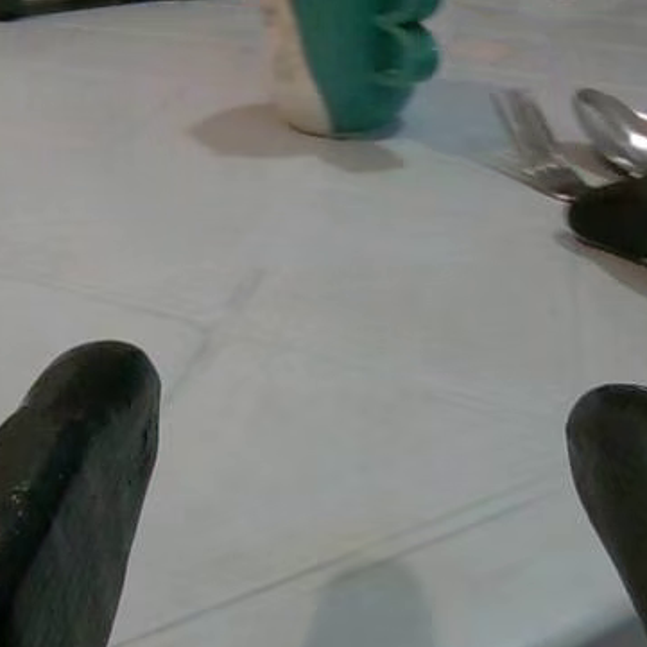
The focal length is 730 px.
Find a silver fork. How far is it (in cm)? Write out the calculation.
Position in the image: (538, 167)
Endpoints: (497, 168), (551, 135)
Apparent size = sqrt((551 - 497)^2 + (168 - 135)^2) = 63 px
Real size: about 2.8 cm
Depth = focal length * real size / apparent size = 730 * 2.8 / 63 = 32.4 cm
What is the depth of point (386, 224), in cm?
27.7
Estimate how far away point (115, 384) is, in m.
0.089
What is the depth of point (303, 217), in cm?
28.1
